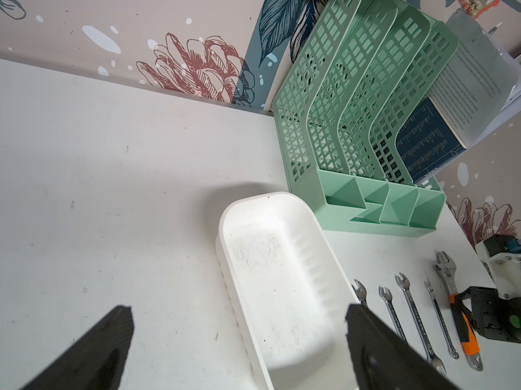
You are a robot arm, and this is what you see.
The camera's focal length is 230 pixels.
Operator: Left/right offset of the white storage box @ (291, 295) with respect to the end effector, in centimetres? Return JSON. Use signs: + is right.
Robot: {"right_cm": 7.9}
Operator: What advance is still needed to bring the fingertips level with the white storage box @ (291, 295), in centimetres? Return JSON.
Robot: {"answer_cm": 18.5}
